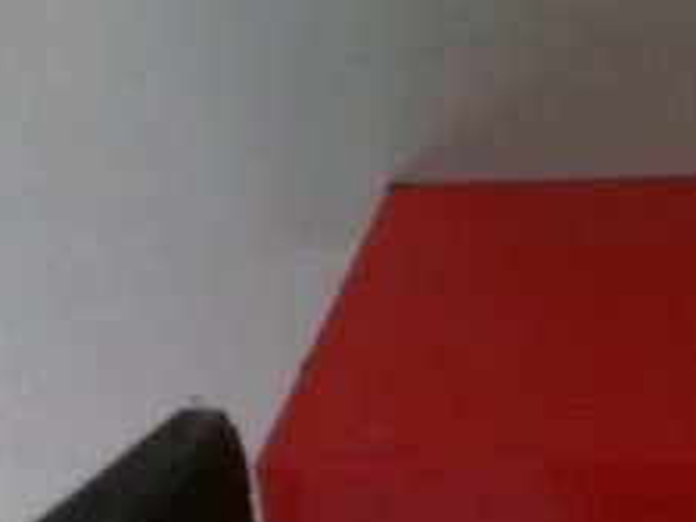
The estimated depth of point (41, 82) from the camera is 14.6 centimeters.
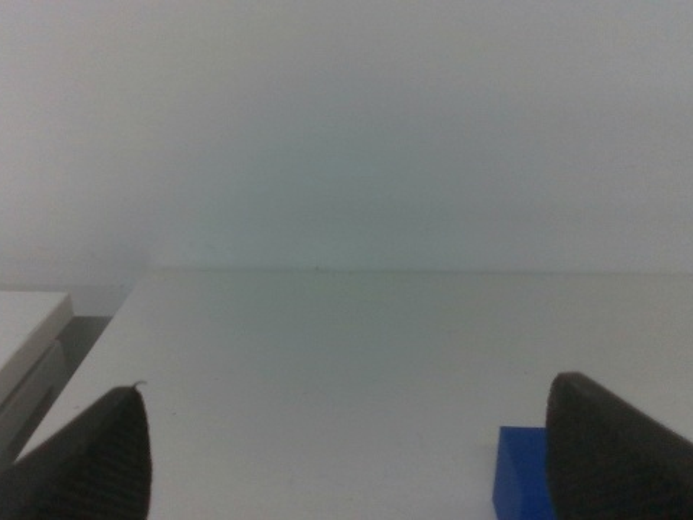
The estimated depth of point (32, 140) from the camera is 59.9 centimeters.
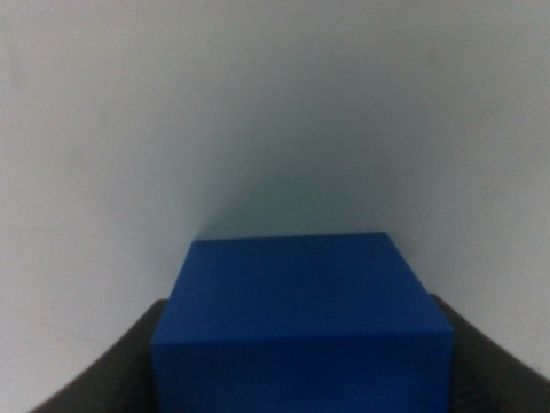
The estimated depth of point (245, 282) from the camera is 11.2 centimeters.
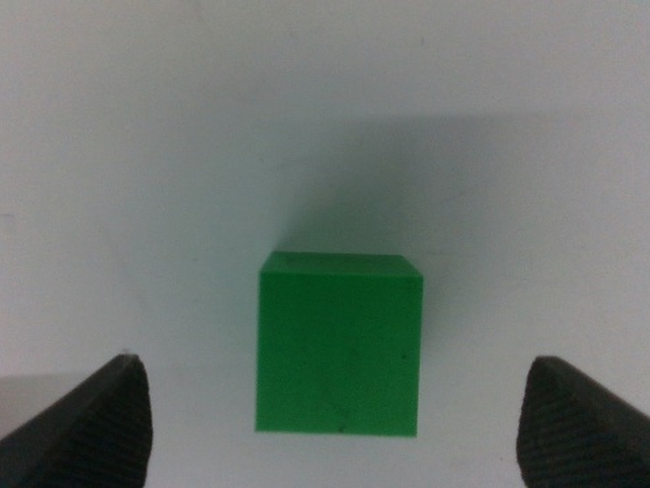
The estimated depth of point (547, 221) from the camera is 22.8 centimeters.
